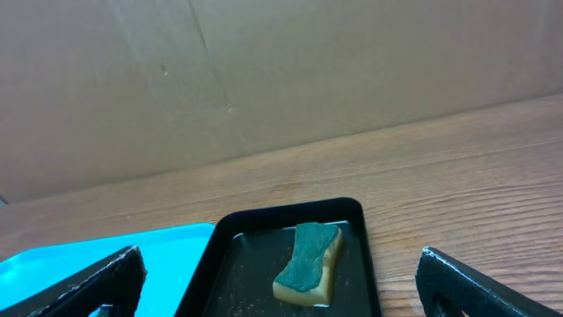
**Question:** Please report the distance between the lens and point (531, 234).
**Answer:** Roughly 28.7 centimeters.

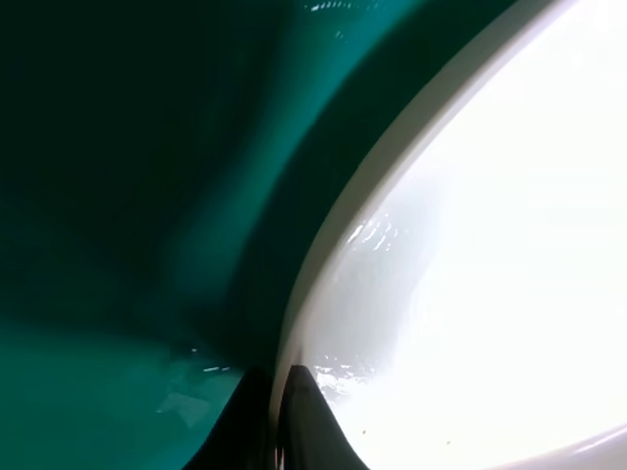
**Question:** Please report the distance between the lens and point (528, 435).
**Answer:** Roughly 14.4 centimeters.

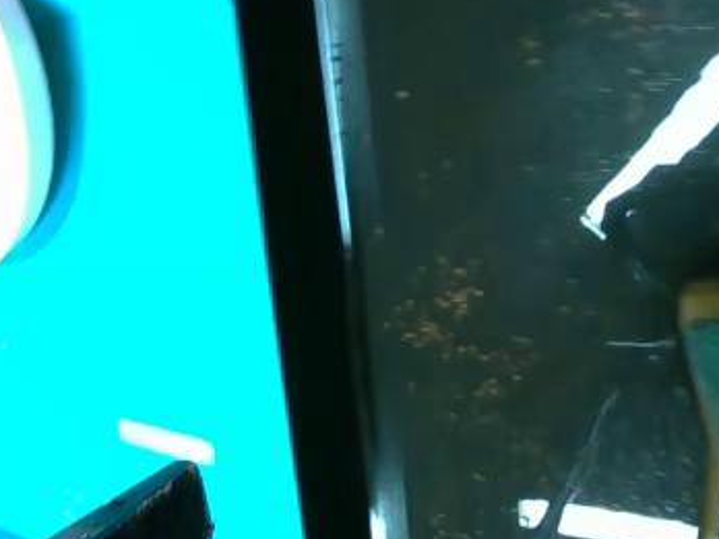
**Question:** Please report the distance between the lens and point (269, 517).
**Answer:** Roughly 29.8 centimeters.

